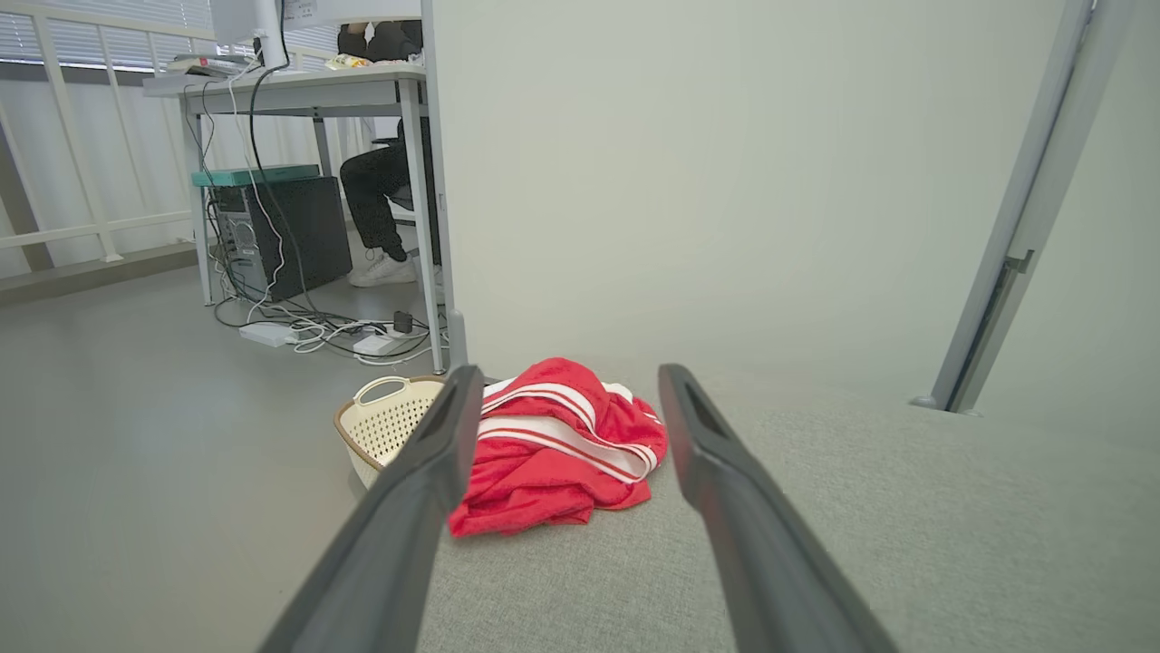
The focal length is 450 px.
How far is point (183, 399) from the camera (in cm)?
119.1
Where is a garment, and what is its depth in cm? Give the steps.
Location: (556, 448)
Opposite edges: (541, 362), (563, 523)
Apparent size = √((563 − 541)² + (523 − 362)²) = 162 px
Physical size ≈ 13.2 cm
Distance from the camera = focal length × physical size ÷ apparent size = 450 × 13.2 ÷ 162 = 36.7 cm
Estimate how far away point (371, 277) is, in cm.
215.3
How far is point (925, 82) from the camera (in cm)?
60.3
